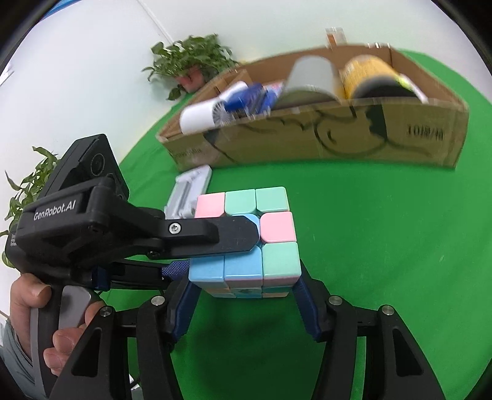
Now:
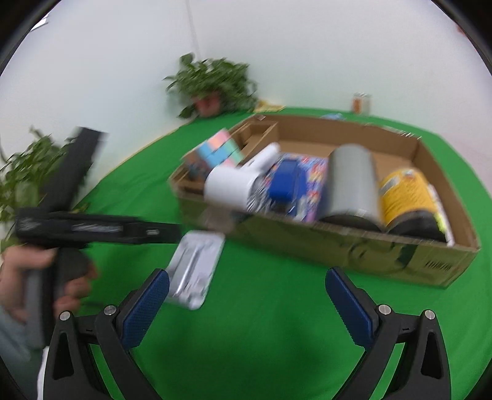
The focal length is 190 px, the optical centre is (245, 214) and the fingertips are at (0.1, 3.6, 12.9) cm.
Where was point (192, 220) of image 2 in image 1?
[182, 163]
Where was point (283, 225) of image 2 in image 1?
[245, 125]
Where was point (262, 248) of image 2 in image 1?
[243, 162]
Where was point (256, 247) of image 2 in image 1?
[238, 164]
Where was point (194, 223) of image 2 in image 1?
[185, 166]
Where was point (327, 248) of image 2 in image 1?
[294, 138]
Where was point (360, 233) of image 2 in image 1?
[311, 106]
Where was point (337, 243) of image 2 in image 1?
[298, 127]
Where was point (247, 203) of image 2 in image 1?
[214, 122]
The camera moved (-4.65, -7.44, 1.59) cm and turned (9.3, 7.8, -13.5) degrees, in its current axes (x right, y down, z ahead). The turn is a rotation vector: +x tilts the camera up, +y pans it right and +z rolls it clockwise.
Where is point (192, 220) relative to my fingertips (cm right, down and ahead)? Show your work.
Match in image 1: (182, 163)
Lens distortion: too large to triangulate
Estimated depth ≈ 27.2 cm
Right of the camera ≈ -7.8 cm
Down from the camera ≈ 0.8 cm
From the fingertips = (right, down, depth) − fingertips = (-7.8, 0.8, 27.2) − (0.1, 3.6, 12.9) = (-7.9, -2.8, 14.3) cm
Between the fingers? no
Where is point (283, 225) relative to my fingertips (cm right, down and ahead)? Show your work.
Match in image 1: (245, 125)
Lens distortion: too large to triangulate
Estimated depth ≈ 18.5 cm
Right of the camera = (x − centre x) × depth ÷ focal length = (283 − 245) × 18.5 ÷ 190 = 3.7 cm
Down from the camera = (y − centre y) × depth ÷ focal length = (225 − 214) × 18.5 ÷ 190 = 1.1 cm
From the fingertips = (right, down, depth) − fingertips = (3.7, 1.1, 18.5) − (0.1, 3.6, 12.9) = (3.6, -2.5, 5.6) cm
Between the fingers? no
